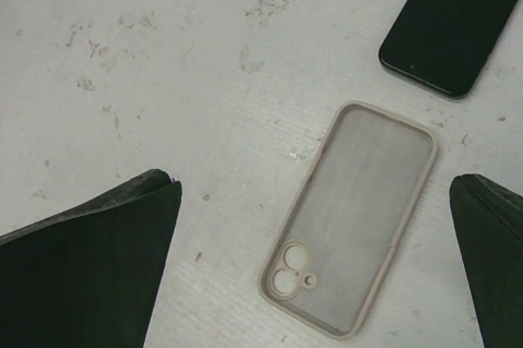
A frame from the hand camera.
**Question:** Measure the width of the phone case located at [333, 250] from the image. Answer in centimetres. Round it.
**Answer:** around 8 centimetres

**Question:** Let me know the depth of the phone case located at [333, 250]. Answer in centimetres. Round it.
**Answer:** around 32 centimetres

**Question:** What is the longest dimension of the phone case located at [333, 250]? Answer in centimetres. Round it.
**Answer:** around 15 centimetres

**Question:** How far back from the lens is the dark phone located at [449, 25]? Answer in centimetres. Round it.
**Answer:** around 34 centimetres

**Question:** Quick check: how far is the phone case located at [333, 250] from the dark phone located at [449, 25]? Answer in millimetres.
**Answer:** around 179 millimetres

